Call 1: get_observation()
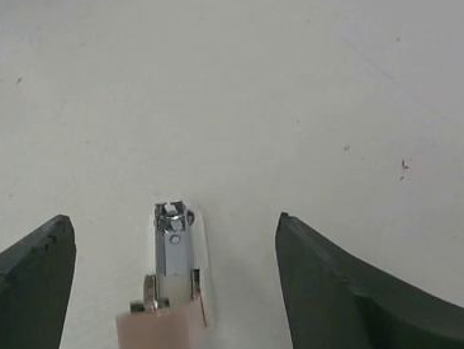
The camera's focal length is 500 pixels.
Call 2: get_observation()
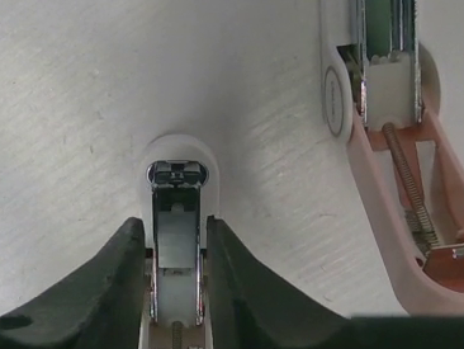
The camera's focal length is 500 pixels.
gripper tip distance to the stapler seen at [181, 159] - 0.023 m
